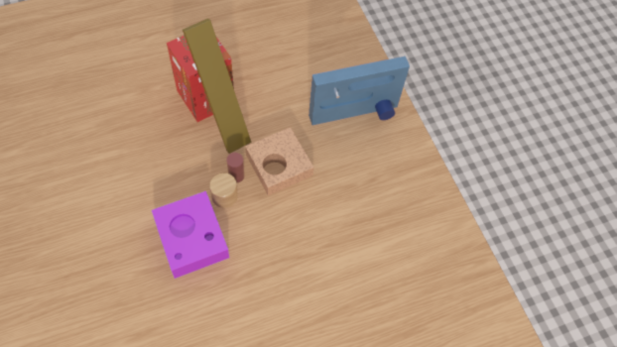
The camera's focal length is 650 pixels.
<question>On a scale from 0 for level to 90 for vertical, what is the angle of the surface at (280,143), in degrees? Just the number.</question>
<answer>0</answer>
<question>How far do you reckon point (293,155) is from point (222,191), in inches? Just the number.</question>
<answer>5.0</answer>
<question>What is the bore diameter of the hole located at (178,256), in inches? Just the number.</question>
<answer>0.4</answer>
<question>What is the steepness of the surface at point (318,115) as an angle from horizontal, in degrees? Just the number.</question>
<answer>90</answer>
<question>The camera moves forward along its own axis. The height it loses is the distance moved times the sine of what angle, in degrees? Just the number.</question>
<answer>62</answer>
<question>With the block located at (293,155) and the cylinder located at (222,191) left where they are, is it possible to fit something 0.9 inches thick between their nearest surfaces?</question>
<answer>Yes.</answer>
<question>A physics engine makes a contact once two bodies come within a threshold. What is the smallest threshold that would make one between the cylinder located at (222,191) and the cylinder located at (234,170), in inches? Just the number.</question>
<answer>0.3</answer>
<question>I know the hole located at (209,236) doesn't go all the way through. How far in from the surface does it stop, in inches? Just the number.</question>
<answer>0.5</answer>
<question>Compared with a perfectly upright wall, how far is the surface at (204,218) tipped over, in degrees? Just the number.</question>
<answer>90</answer>
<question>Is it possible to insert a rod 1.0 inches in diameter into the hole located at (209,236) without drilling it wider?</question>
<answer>No.</answer>
